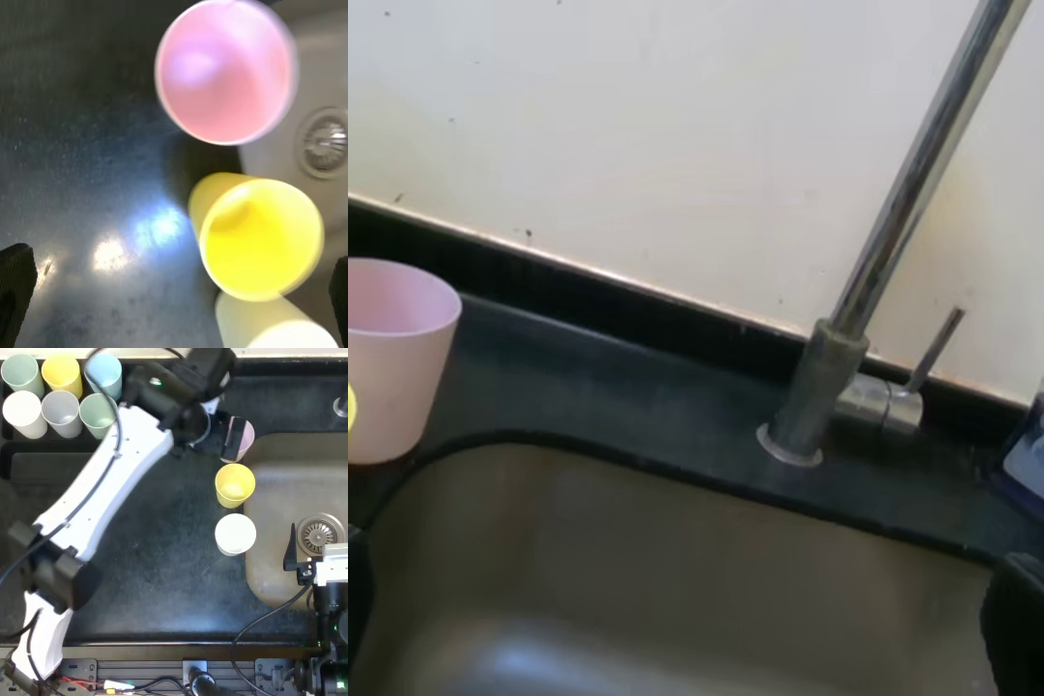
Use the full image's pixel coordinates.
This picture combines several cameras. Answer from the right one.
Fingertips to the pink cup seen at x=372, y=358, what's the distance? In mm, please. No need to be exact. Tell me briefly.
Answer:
That's about 221 mm.
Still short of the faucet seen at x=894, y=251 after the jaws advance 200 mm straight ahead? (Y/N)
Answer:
Y.
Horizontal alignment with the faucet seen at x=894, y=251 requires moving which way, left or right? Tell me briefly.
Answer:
Easy: right.
